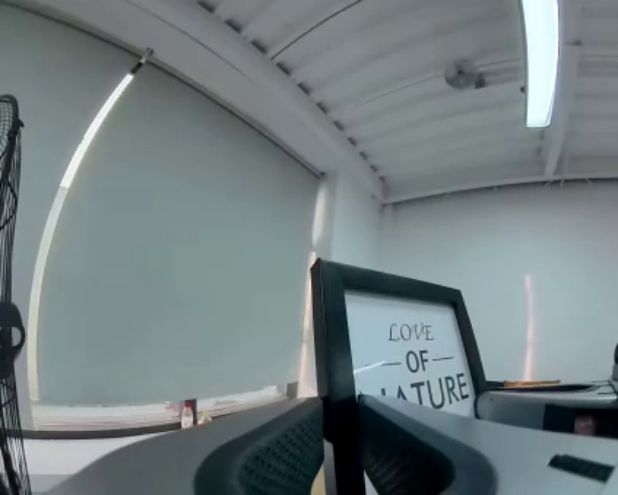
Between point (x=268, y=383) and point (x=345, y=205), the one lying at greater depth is point (x=345, y=205).
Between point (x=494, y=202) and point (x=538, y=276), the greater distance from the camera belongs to point (x=494, y=202).
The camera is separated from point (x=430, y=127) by 2.1 m.
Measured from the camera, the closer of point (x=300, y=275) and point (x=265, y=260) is point (x=265, y=260).
